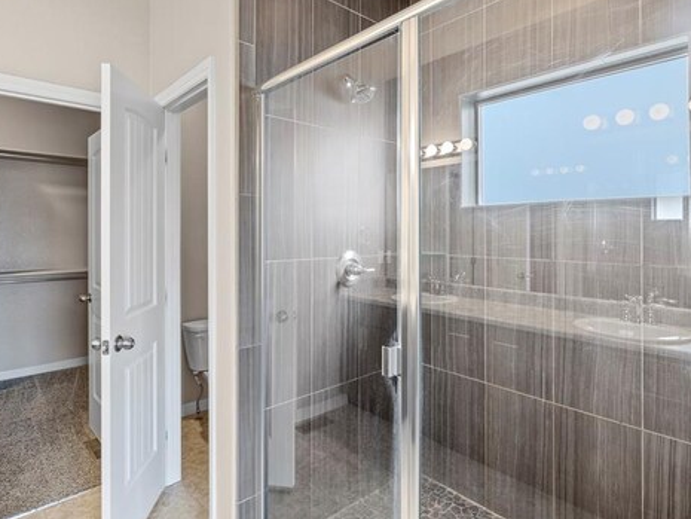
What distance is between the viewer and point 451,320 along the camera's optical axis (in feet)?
5.71

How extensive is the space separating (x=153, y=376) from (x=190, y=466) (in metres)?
0.80

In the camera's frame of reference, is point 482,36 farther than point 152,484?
No

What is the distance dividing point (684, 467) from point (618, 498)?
0.94 feet

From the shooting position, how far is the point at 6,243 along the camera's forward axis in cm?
375

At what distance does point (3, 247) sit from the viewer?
12.3 ft

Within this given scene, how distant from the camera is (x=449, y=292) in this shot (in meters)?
1.70

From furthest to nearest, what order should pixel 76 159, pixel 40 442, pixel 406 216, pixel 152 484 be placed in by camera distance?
pixel 76 159 > pixel 40 442 > pixel 152 484 > pixel 406 216

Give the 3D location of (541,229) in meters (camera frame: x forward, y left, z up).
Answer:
(1.71, -0.75, 0.12)

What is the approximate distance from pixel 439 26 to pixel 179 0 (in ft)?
4.61

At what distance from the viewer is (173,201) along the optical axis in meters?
2.34

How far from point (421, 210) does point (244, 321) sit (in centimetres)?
86

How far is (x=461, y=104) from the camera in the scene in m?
1.63

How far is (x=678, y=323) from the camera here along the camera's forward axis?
5.09 ft

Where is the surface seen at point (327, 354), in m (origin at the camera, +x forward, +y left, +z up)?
(1.74, 0.08, -0.38)

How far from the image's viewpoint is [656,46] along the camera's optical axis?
1.44 m

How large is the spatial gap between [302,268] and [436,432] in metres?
0.80

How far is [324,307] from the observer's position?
1.73 metres

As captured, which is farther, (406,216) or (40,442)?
(40,442)

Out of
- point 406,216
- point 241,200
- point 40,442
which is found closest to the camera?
point 406,216

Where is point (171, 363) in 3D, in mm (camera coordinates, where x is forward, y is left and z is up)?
(2352, 965, -573)

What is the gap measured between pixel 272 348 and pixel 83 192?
3.40 meters

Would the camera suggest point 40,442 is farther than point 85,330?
No
